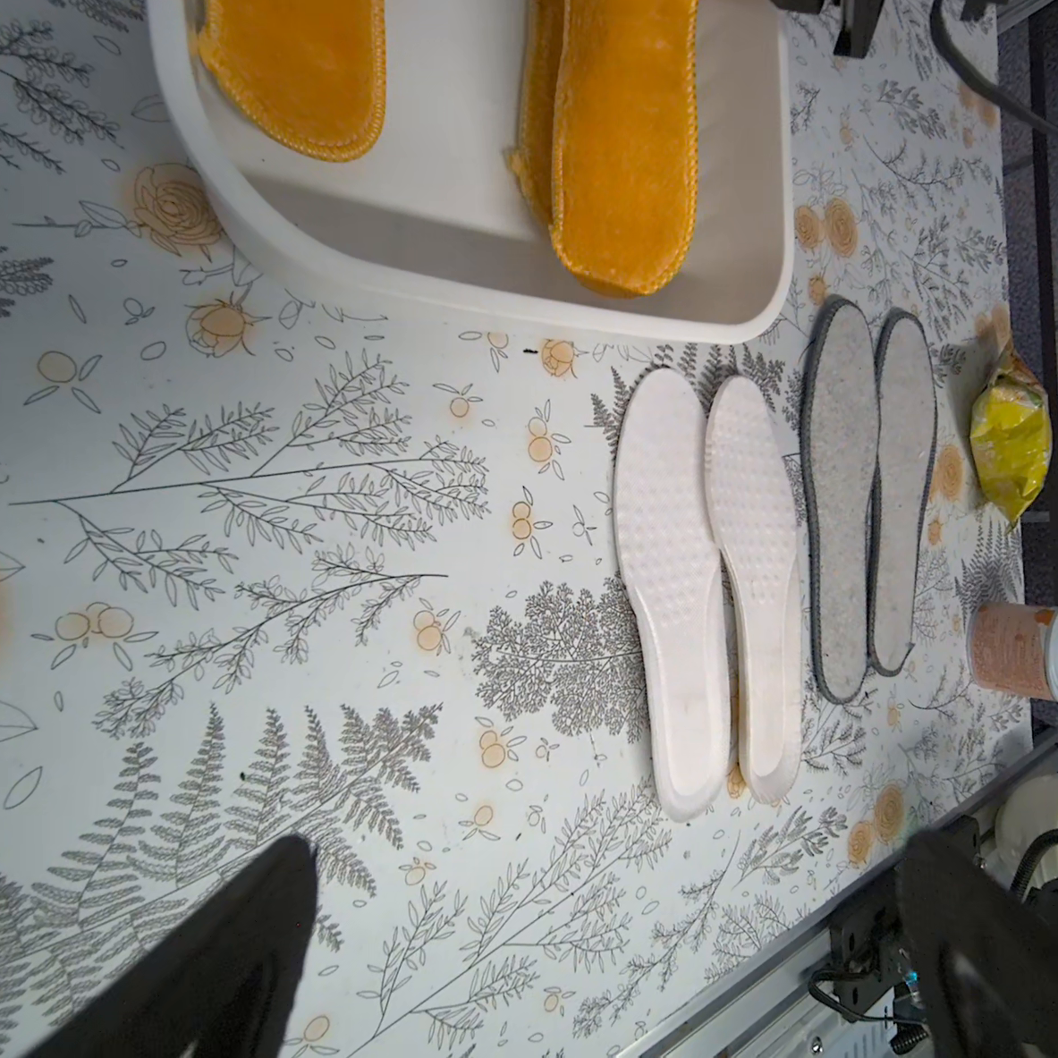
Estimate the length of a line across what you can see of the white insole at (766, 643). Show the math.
Real size ≈ 23.6 cm
Edges: (733, 378), (786, 792)
Apparent size = sqrt((786 - 733)^2 + (792 - 378)^2) = 417 px
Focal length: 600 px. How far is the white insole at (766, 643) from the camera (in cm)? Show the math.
Depth = focal length * real size / apparent size = 600 * 23.6 / 417 = 34.0 cm
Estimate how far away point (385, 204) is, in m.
0.24
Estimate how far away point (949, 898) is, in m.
0.08
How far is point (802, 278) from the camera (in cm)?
40.3
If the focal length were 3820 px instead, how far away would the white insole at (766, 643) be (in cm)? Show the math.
Depth = focal length * real size / apparent size = 3820 * 23.6 / 417 = 216.2 cm
